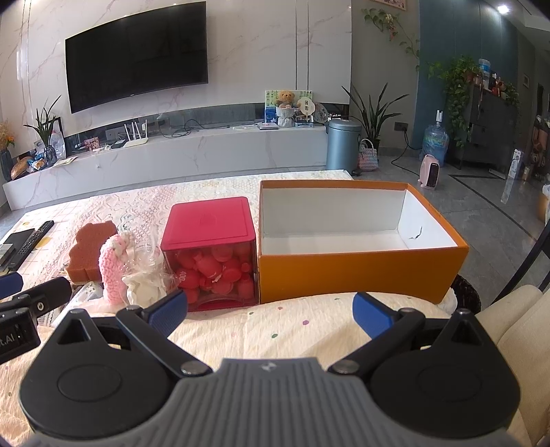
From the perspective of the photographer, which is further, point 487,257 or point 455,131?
point 455,131

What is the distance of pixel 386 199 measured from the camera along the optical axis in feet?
1.54

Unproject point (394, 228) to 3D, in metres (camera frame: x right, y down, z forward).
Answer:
(0.263, -0.007, 0.507)

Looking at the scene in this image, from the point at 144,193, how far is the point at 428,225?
729mm

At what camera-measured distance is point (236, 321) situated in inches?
9.21

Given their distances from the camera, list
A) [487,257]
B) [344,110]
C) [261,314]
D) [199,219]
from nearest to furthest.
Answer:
[261,314]
[199,219]
[487,257]
[344,110]

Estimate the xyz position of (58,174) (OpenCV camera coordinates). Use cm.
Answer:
(-177.1, -48.0, 157.1)

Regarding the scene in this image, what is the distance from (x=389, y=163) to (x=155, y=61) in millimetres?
2123

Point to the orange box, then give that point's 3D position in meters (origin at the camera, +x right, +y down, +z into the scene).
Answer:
(361,272), at (0.107, 0.047, 0.291)

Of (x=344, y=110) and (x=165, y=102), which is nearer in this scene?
(x=165, y=102)

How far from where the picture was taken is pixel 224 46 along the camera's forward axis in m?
1.56

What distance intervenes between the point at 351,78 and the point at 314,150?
0.76 m

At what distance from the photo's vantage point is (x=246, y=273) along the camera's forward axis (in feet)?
1.09

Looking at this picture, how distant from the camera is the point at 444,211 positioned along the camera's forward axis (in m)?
1.41

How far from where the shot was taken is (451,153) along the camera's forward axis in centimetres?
217.7

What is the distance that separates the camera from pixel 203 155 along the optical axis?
1787 mm

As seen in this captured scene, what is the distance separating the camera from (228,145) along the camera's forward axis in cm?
178.2

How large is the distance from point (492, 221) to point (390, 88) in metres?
1.45
